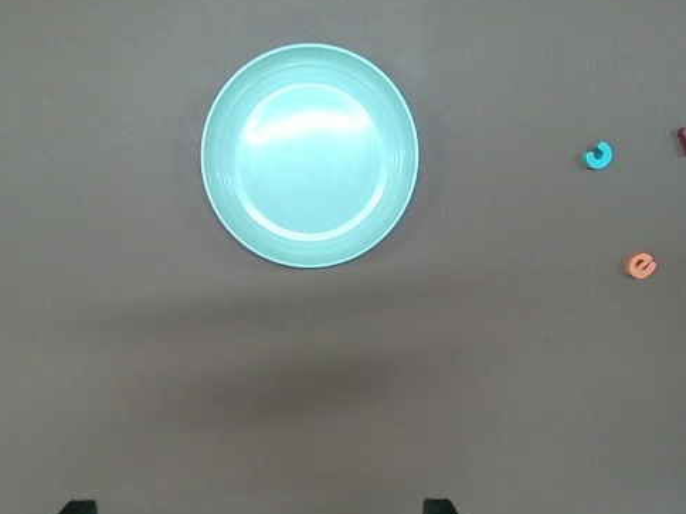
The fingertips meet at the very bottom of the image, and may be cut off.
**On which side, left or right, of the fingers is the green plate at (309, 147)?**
Right.

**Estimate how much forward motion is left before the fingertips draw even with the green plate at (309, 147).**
367 mm.

